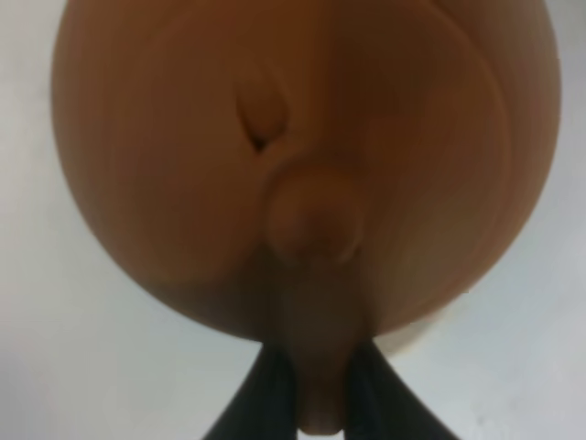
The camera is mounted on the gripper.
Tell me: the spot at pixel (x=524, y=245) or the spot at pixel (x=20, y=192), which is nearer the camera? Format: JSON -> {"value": "spot at pixel (x=20, y=192)"}
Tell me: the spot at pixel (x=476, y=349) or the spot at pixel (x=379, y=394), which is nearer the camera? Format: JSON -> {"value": "spot at pixel (x=379, y=394)"}
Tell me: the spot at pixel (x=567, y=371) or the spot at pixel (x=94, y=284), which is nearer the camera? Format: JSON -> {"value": "spot at pixel (x=94, y=284)"}
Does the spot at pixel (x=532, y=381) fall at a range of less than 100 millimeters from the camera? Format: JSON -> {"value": false}
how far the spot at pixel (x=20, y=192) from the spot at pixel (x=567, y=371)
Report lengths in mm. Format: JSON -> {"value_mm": 307}
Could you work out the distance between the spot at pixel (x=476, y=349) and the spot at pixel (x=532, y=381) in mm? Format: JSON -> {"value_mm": 47}
